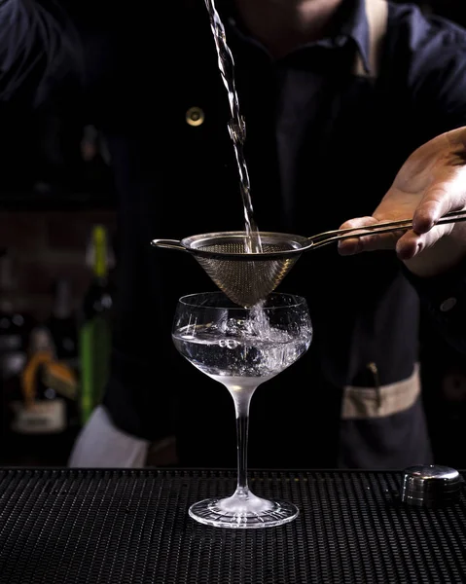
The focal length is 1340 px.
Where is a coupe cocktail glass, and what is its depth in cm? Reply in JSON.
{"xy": [242, 372], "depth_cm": 93.5}
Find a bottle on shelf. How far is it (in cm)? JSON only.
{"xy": [96, 324], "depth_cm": 175.8}
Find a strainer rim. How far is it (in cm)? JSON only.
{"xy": [247, 255], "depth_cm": 96.0}
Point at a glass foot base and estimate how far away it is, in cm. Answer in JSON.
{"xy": [243, 512], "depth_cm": 92.8}
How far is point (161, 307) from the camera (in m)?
1.338
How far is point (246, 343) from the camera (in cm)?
92.8
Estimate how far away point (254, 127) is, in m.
1.290
